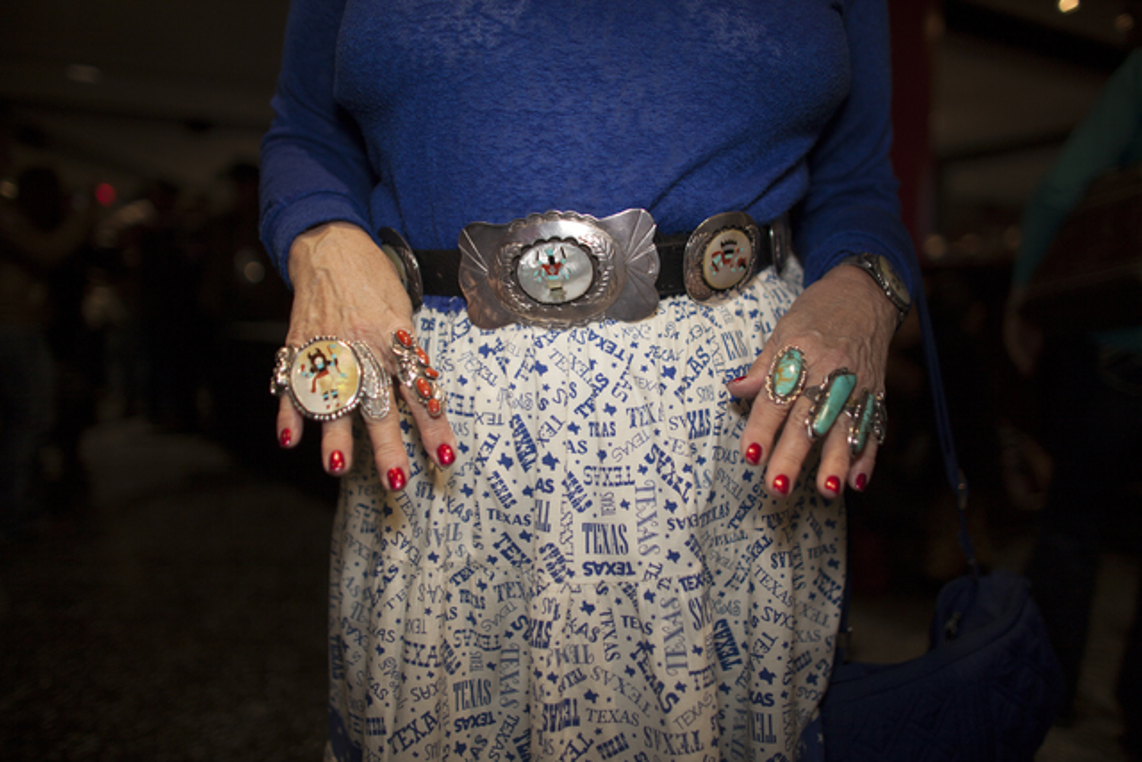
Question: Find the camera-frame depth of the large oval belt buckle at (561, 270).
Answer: 40 cm

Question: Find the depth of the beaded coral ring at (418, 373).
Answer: 37 cm

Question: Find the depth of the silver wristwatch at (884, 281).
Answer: 46 cm

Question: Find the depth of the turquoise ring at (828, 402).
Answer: 38 cm

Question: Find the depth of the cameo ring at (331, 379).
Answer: 36 cm

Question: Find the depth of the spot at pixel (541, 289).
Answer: 41 cm

